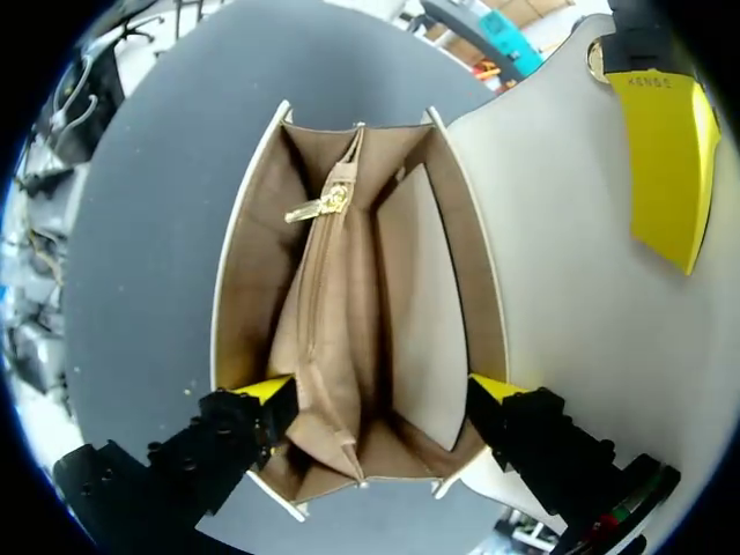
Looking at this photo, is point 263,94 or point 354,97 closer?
point 263,94

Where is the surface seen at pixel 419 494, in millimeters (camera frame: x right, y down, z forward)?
(47, 264, 228)

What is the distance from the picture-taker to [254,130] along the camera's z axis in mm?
163

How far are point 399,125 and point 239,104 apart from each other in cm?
18.2

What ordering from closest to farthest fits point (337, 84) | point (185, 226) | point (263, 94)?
point (185, 226)
point (263, 94)
point (337, 84)

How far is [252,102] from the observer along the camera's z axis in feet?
0.52

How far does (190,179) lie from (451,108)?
14.86 inches

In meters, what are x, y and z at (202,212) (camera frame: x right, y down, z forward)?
(-0.136, -0.057, 0.143)

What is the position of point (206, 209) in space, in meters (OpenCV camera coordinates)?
(-0.134, -0.059, 0.145)

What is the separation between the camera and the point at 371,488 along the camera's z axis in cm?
19.7

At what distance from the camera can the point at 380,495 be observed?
0.20 meters

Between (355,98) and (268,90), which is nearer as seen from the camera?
(268,90)

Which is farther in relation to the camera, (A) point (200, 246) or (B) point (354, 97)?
(B) point (354, 97)

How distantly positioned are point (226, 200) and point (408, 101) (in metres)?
0.26

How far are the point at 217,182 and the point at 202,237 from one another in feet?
0.15

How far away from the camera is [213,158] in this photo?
0.14 m

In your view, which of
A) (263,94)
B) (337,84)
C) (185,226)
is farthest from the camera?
(337,84)

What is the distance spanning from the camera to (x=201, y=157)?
13.9 cm

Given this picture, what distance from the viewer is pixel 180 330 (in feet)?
0.43

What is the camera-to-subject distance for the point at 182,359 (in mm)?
129

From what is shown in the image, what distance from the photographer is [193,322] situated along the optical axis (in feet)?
0.45

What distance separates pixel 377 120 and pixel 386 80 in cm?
9.4

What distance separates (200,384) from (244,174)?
167 millimetres
